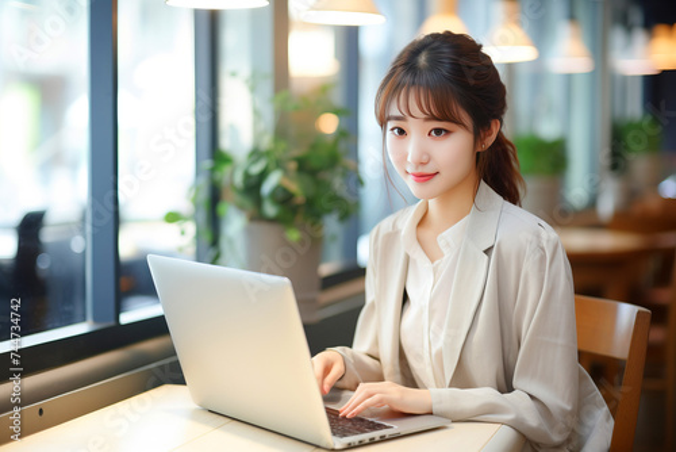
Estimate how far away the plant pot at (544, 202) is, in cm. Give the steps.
Opposite edges: (550, 175), (550, 224)
Physical size ≈ 32.7 cm
Size in pixels = 224 - 175 = 49 px
Focal length ≈ 760 px
Distance = focal length * physical size / size in pixels = 760 * 32.7 / 49 = 507.2 cm
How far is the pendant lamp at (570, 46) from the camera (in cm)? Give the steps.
Opposite edges: (570, 19), (570, 73)
Physical size ≈ 33.0 cm
Size in pixels = 73 - 19 = 54 px
Distance = focal length * physical size / size in pixels = 760 * 33.0 / 54 = 464.4 cm
